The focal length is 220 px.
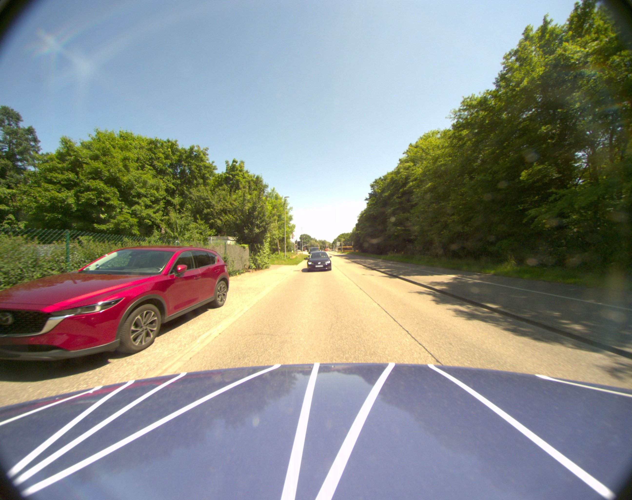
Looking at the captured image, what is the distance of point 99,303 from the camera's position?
2.97 m

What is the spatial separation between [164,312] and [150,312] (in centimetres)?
27

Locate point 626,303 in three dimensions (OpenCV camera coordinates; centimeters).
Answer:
(842, 137, 604)

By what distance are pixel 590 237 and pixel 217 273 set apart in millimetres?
16757

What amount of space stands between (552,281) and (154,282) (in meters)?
13.3

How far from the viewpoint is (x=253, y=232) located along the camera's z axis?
48.2ft

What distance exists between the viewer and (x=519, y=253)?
13.6 meters

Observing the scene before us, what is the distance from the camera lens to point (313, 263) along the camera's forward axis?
15.7m

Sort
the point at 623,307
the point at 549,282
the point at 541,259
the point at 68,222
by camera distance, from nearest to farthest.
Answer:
1. the point at 623,307
2. the point at 549,282
3. the point at 541,259
4. the point at 68,222

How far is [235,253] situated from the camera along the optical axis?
12522 millimetres

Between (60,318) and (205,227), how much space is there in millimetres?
22697

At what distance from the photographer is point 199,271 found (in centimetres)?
511

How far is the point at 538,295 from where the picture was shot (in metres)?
7.45

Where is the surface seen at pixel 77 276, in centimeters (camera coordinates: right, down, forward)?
(-433, 44, 400)

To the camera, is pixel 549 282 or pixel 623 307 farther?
pixel 549 282

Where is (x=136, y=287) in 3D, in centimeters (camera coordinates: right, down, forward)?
(-293, 57, 360)

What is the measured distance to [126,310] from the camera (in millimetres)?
3156

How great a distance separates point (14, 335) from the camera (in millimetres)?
2540

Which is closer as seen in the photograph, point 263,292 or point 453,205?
point 263,292

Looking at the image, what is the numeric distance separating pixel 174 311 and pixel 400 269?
15875 millimetres

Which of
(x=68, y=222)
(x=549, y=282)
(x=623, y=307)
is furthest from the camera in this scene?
(x=68, y=222)

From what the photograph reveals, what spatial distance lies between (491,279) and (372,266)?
34.0 ft

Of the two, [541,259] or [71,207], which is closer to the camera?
[541,259]
